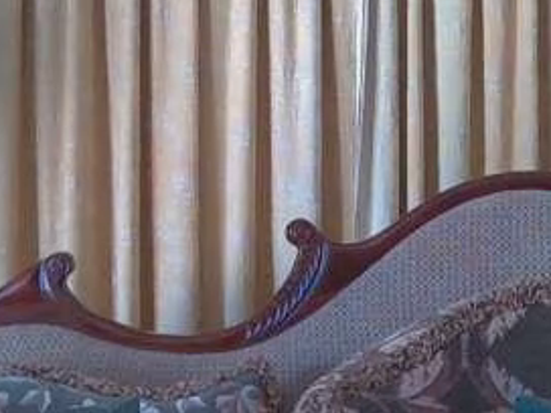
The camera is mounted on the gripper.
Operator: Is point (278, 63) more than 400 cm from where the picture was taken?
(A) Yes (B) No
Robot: (B) No
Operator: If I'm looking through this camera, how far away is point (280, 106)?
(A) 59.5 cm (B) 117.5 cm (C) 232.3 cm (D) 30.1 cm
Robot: (C) 232.3 cm
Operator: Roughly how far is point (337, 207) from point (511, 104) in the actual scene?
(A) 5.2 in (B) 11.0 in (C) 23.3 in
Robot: (C) 23.3 in
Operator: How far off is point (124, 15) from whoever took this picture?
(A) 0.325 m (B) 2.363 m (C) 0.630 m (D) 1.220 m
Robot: (B) 2.363 m
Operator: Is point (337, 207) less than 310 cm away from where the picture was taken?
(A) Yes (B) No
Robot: (A) Yes
